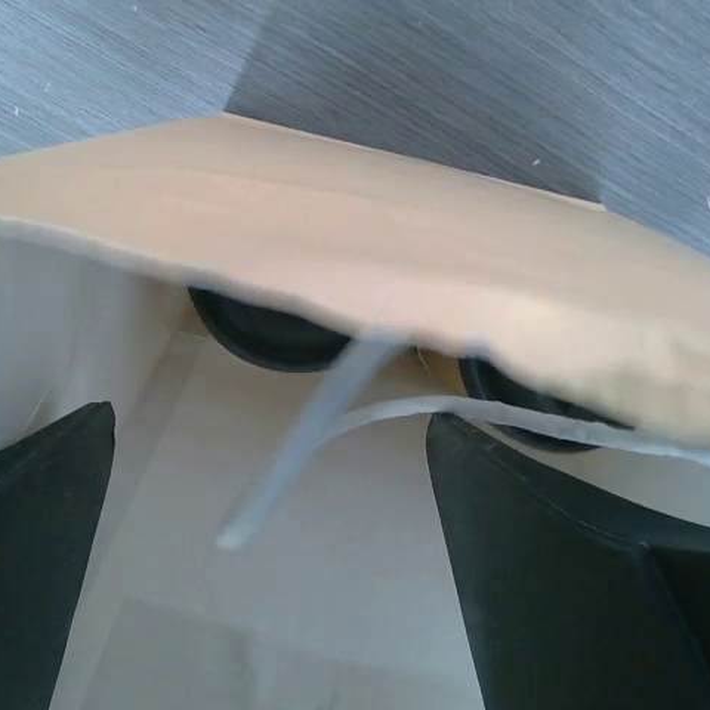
### I need the distance between the fingertips and the paper bag at [71, 240].
Around 8.9 centimeters

